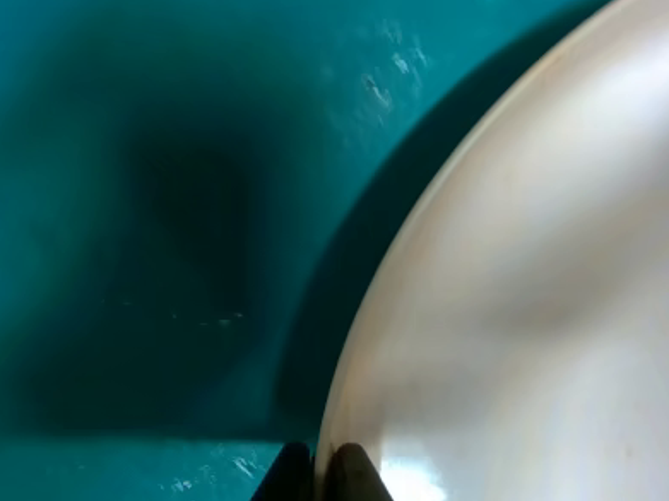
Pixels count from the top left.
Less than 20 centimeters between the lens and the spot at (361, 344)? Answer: yes
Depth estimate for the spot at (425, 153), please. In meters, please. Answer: About 0.098 meters from the camera.
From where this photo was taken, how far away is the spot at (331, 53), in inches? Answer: It's roughly 3.6 inches from the lens.
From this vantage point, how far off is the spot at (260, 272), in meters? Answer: The depth is 0.097 meters.
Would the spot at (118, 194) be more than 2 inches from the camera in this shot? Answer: yes
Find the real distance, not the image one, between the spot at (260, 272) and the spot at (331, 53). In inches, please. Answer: 1.5 inches or so.
